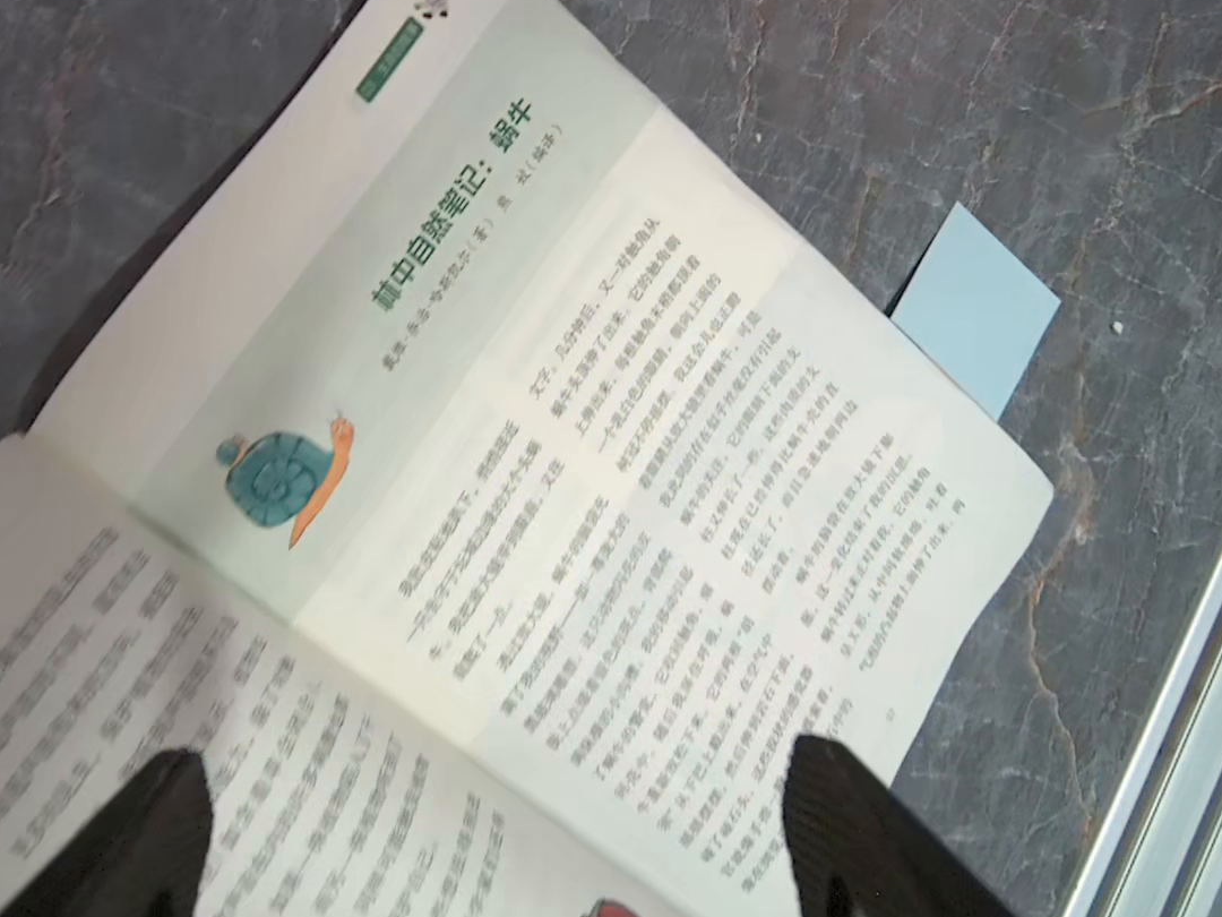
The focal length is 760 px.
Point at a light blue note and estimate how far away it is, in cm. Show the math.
Location: (972, 311)
Endpoints: (921, 258), (1030, 362)
Size in the image = √((1030 - 921)² + (362 - 258)²) = 151 px
Actual size ≈ 5.2 cm
Distance from the camera = focal length · actual size / size in the image = 760 · 5.2 / 151 = 26.2 cm
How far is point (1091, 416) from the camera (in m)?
0.261
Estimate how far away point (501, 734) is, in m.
0.216
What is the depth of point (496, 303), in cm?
21.5
